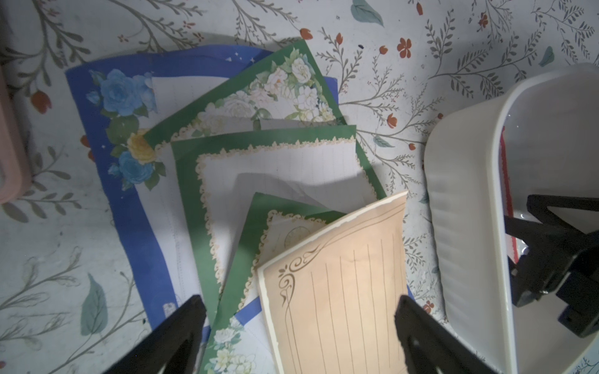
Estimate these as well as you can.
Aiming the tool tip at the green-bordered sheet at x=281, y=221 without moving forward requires 1.1 centimetres left and 0.8 centimetres up.
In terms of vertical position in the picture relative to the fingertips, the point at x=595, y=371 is further down.
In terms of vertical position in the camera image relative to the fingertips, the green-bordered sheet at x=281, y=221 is further up.
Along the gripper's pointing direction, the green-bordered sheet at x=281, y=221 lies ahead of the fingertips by 4.9 centimetres.
